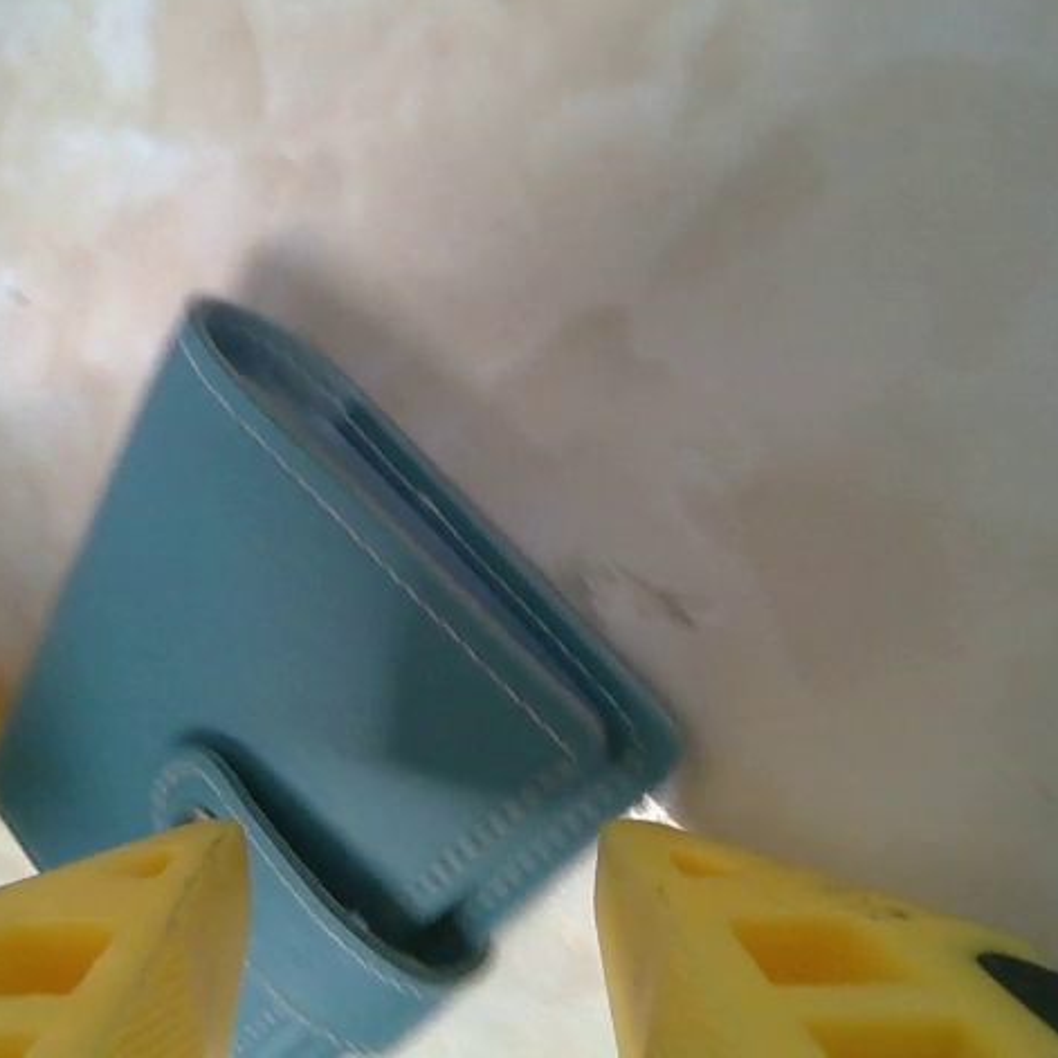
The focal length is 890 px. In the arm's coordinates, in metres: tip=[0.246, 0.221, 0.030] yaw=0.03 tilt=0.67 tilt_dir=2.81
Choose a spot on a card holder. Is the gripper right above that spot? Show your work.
Card holder: pixel (308, 632)
Spot straight below the gripper: (459, 833)
Offset right in the image ≈ -0.018 m
Offset up in the image ≈ 0.021 m
Image right, in the arm's axes = (cos(yaw), sin(yaw)) = (cos(0.03), sin(0.03)) = (1.000, 0.030)
Image up, in the arm's axes = (-sin(yaw), cos(yaw)) = (-0.030, 1.000)
Move = offset right × image right + offset up × image up = -0.018 × (1.000, 0.030) + 0.021 × (-0.030, 1.000) = (-0.019, 0.020) m
New position = tip + move = (0.246, 0.221) + (-0.019, 0.020) = (0.227, 0.241) m
Length of the move = √((-0.019)² + 0.020²) = 0.028 m
Lined up (within 0.02 m)? 0.028 ≥ 0.02, so no
